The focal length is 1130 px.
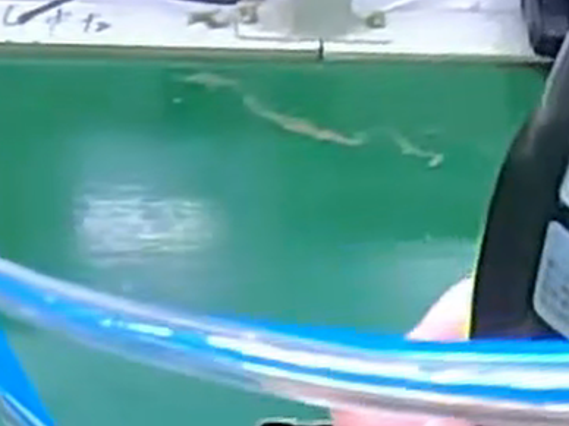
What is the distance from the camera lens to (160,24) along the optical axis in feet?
2.374

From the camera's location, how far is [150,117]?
641 mm

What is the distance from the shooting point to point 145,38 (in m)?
0.716

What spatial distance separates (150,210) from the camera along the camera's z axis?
1.985ft

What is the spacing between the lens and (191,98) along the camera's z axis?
2.140 feet

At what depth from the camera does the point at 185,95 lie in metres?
0.654

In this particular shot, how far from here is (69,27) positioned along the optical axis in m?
0.712

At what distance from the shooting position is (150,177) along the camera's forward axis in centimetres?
61.7

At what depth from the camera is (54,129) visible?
620mm
